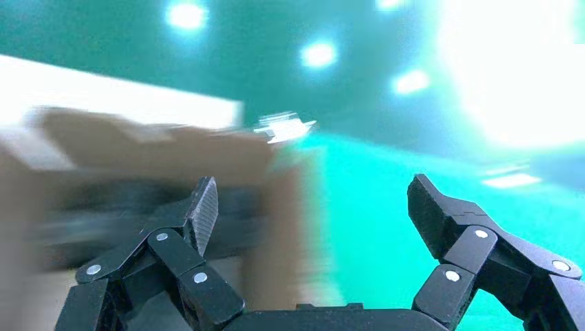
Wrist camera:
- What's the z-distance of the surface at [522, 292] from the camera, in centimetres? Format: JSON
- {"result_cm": 9.5}
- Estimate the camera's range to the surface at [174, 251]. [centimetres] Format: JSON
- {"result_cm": 9.6}
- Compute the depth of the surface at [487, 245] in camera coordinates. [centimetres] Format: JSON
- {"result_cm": 9.8}
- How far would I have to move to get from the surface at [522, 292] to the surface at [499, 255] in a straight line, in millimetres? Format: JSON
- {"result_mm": 12}
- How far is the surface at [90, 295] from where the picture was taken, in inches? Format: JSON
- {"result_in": 3.2}
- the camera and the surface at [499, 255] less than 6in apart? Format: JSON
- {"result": true}
